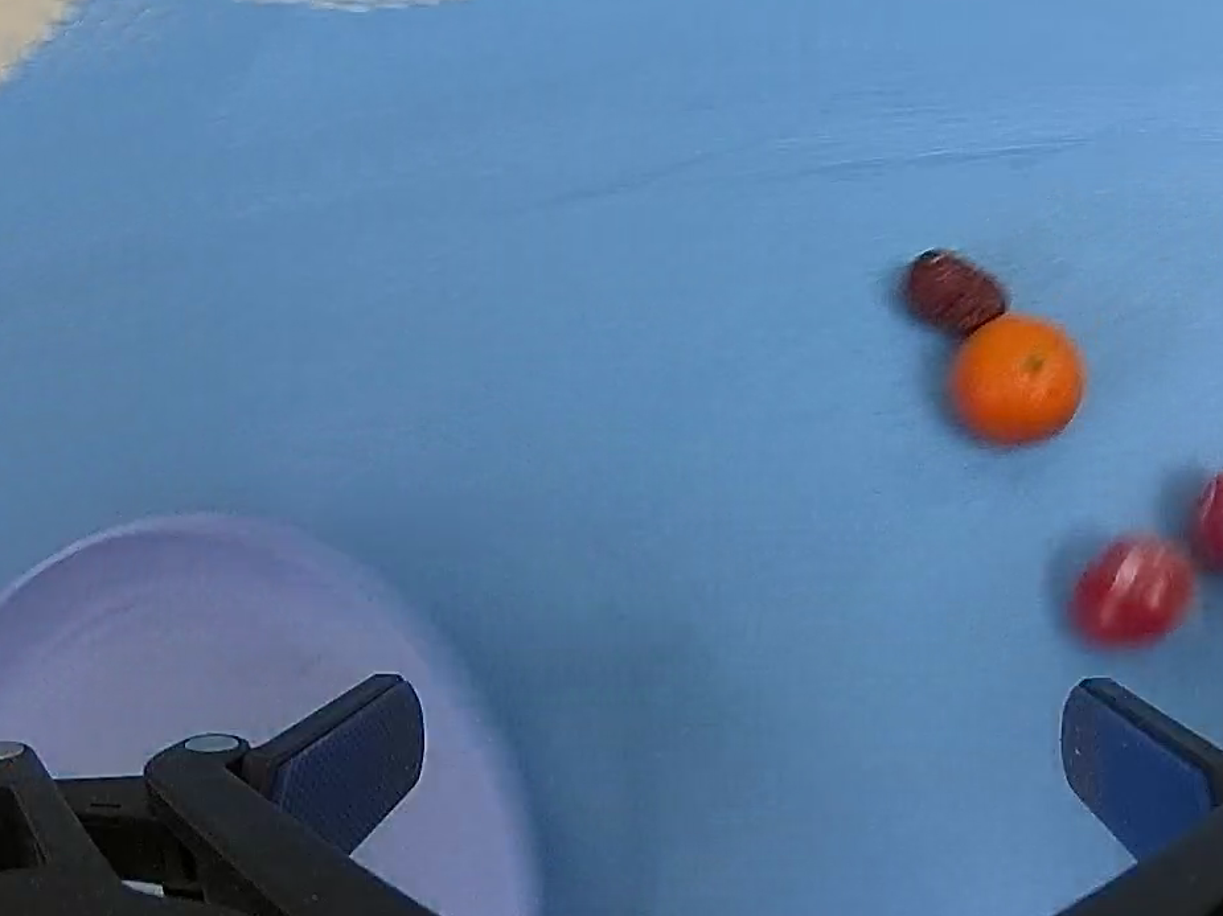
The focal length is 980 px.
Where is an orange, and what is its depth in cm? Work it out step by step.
Location: (1016, 385)
Endpoints: (949, 380), (1083, 380)
Size in pixels = 1083 - 949 = 134 px
Real size ~ 3.9 cm
Depth = focal length * real size / size in pixels = 980 * 3.9 / 134 = 28.5 cm
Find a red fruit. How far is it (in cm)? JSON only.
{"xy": [1133, 594], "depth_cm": 24.9}
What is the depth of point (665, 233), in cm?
31.4
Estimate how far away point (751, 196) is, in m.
0.320
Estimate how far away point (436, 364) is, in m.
0.294
